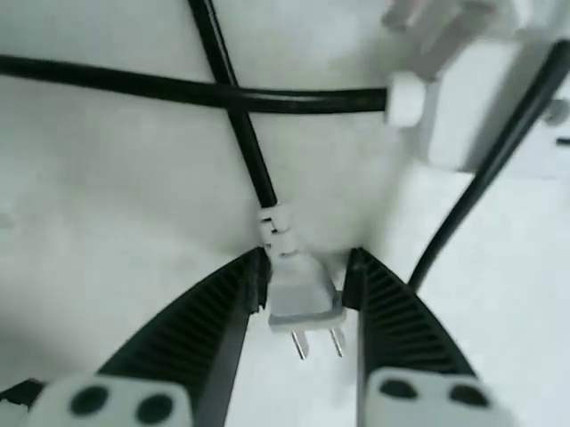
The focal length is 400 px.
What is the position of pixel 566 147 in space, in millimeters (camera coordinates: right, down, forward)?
(63, -13, 89)

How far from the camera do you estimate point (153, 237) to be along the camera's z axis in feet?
0.42

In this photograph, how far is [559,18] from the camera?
0.09 metres

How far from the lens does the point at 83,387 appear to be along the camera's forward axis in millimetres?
75

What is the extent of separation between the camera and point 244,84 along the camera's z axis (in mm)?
104

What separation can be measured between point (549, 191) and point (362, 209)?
0.05m

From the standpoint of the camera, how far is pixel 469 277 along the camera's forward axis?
12.9 cm

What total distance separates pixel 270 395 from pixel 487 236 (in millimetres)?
97

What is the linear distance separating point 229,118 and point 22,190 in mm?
68

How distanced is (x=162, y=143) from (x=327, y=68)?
0.161 feet

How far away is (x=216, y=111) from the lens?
0.355 ft

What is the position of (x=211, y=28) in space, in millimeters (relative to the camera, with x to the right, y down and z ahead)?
(-16, -42, 97)

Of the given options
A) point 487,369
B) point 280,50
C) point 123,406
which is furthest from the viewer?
point 487,369

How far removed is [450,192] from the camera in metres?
0.12

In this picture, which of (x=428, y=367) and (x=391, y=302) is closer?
(x=428, y=367)

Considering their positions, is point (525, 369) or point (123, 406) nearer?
point (123, 406)

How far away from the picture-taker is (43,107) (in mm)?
110

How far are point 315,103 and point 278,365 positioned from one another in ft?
0.32

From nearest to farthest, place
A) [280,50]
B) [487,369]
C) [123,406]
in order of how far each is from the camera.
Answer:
1. [123,406]
2. [280,50]
3. [487,369]

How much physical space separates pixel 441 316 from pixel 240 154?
87 mm

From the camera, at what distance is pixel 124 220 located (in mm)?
125

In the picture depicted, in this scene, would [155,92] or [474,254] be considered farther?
[474,254]

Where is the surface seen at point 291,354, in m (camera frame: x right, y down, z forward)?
(0.004, 0.053, 0.147)
